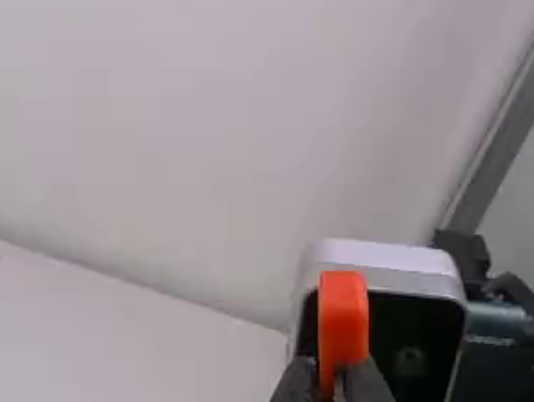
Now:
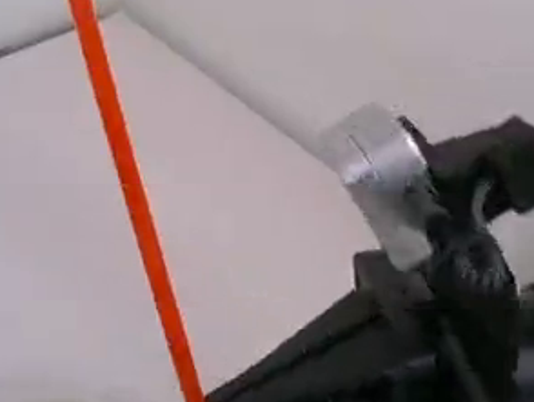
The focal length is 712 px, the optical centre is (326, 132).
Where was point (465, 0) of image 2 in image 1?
[169, 64]
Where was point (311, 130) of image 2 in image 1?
[53, 236]
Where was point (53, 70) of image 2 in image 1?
out of view
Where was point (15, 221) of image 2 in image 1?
out of view
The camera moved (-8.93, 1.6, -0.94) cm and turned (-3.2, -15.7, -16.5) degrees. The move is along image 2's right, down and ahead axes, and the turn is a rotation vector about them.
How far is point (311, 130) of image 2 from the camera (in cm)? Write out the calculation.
Same point in image 1: (53, 236)
Lens distortion: small
With the camera's turn undone = (53, 236) rotated by (3.2, 15.7, 16.5) degrees = (247, 141)
Parallax in x = 247 - 311 = -64 px
Pixels from centre = 247 - 326 = -79 px
Depth = (focal length × move right - pixels from centre × move ahead) / parallax = (712 × (-8.93) - (-79) × (-0.94)) / (-64) = (-6358.16 - 74.26) / (-64) = -6432.42 / (-64) = 100.5 cm
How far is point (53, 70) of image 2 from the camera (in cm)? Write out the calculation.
Same point in image 1: out of view, so can't triangulate
Depth ≈ 79.3 cm
